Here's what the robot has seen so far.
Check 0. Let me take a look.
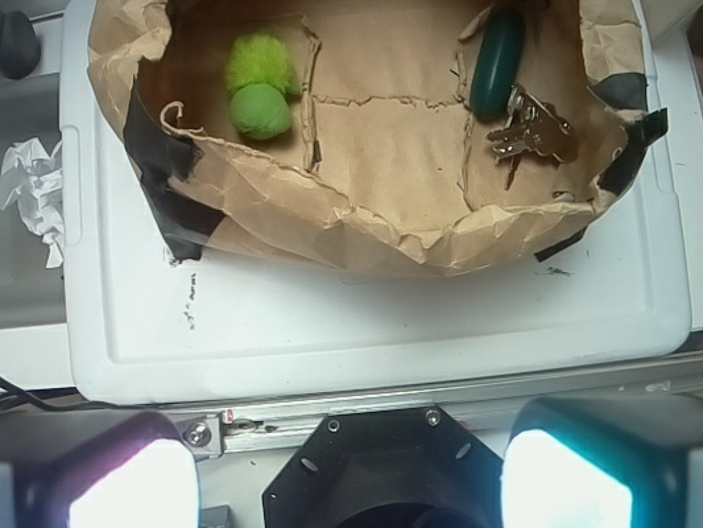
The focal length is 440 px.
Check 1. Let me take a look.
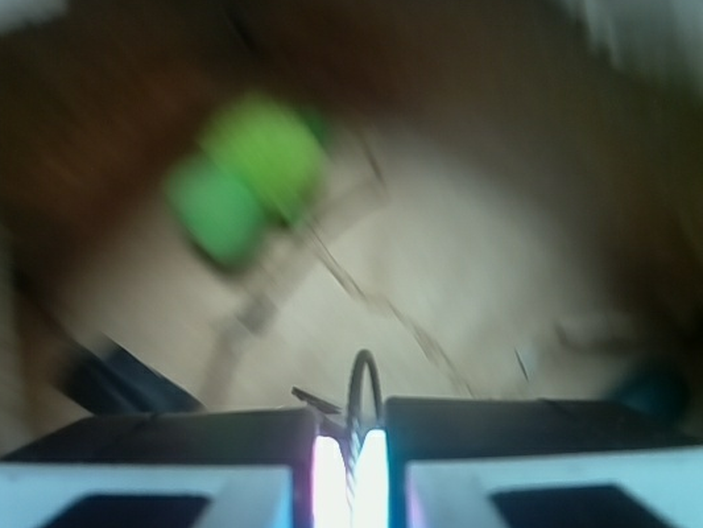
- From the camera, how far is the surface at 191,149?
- Along the camera's viewing axis, the surface at 191,149 is 19.5 cm out.
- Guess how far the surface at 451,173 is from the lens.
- By my estimate, the surface at 451,173 is 19.6 cm from the camera.
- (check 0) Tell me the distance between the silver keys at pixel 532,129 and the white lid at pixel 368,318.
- The straight-line distance between the silver keys at pixel 532,129 and the white lid at pixel 368,318 is 15.9 cm.
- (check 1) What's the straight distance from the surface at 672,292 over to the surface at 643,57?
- From the surface at 672,292 to the surface at 643,57 it is 10.4 cm.
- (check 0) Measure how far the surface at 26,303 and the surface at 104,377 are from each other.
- The distance from the surface at 26,303 to the surface at 104,377 is 10.9 cm.
